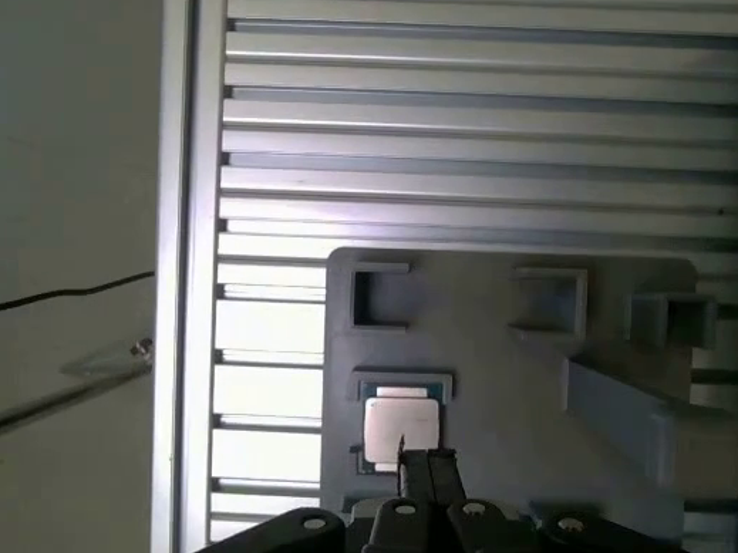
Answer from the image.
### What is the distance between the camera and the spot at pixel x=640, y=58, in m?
0.331 m.

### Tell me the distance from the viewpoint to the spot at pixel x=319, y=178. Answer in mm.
Approximately 340 mm.

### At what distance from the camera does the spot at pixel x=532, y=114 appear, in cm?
I'd say 33.4 cm.

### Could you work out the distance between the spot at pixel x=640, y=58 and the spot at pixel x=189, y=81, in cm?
Roughly 26.9 cm.

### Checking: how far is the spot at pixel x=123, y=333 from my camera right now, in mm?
The depth is 1186 mm.

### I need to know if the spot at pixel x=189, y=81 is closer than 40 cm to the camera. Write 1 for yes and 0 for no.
1

